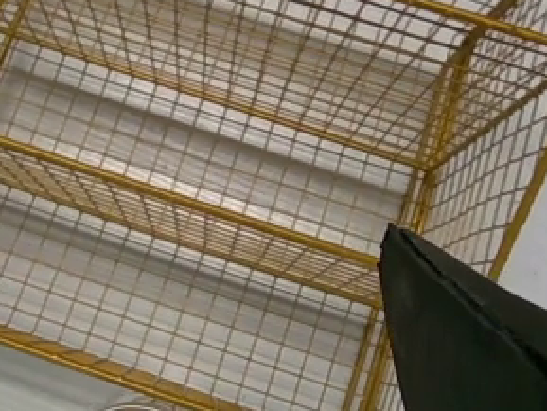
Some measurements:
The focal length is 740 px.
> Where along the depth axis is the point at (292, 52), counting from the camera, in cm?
roughly 43.1 cm
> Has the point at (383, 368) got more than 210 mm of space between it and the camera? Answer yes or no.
yes
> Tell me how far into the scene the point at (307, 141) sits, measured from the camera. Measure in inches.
roughly 16.9 in
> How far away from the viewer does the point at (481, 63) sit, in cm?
roughly 40.4 cm
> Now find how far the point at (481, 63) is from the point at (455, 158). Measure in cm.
roughly 5.3 cm
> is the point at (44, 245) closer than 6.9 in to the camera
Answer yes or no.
no
